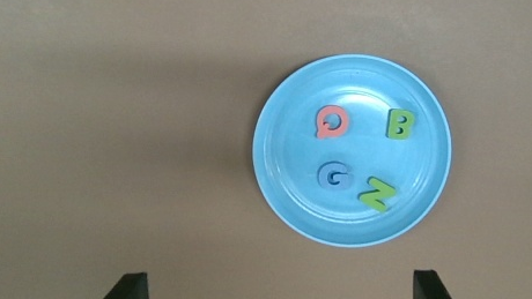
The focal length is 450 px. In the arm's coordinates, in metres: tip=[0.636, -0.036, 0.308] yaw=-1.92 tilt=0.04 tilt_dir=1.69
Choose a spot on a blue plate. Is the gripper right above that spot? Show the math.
Blue plate: at (285, 148)
Going straight down, the gripper lands at: (306, 135)
Error right in the image: about -0.022 m
Error up in the image: about -0.013 m
Image right, in the arm's axes = (cos(yaw), sin(yaw)) = (cos(-1.92), sin(-1.92)) = (-0.342, -0.940)
Image up, in the arm's axes = (-sin(yaw), cos(yaw)) = (0.940, -0.342)
Move = error right * image right + error up * image up = -0.022 * (-0.342, -0.940) + (-0.013) * (0.940, -0.342) = (-0.005, 0.025) m
Target = tip + move = (0.636, -0.036) + (-0.005, 0.025) = (0.631, -0.011) m
Distance to move = sqrt((-0.005)^2 + 0.025^2) = 0.025 m
Lined up (within 0.02 m)? 0.025 >= 0.02, so no
